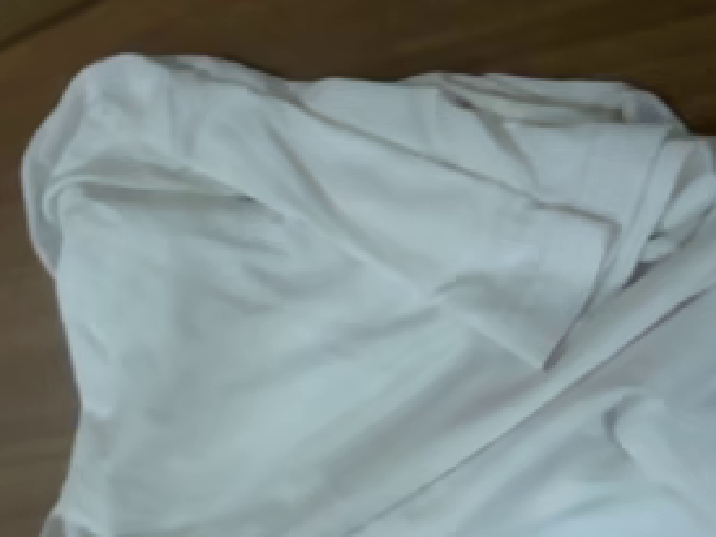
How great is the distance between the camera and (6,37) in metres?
0.47

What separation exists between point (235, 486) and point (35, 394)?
15.2 centimetres

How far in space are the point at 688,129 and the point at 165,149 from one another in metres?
0.22

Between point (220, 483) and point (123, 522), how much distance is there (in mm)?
53

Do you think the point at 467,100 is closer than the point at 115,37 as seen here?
Yes

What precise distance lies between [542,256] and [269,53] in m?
0.17

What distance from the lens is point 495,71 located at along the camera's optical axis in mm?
347

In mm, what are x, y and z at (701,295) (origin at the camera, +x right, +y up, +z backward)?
(117, -10, -301)

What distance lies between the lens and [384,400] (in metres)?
0.34

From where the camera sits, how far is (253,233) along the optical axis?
14.41 inches

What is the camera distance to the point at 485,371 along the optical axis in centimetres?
32.7

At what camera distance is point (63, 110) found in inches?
16.60

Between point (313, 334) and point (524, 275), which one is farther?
point (313, 334)

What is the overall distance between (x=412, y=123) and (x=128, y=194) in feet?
0.46

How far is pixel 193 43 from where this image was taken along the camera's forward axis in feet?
1.37

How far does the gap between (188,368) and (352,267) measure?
0.09 metres

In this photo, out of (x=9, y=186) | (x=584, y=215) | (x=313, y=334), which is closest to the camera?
(x=584, y=215)

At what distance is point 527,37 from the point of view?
34.2 cm

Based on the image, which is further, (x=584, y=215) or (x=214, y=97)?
(x=214, y=97)

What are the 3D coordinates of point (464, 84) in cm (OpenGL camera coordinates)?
(4.2, 7.3, -34.6)

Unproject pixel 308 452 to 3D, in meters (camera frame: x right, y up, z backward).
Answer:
(-0.022, -0.077, -0.354)

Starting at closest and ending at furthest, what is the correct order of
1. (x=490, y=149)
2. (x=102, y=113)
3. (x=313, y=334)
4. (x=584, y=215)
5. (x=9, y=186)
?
1. (x=584, y=215)
2. (x=490, y=149)
3. (x=313, y=334)
4. (x=102, y=113)
5. (x=9, y=186)

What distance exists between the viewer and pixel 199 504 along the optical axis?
37.1 centimetres
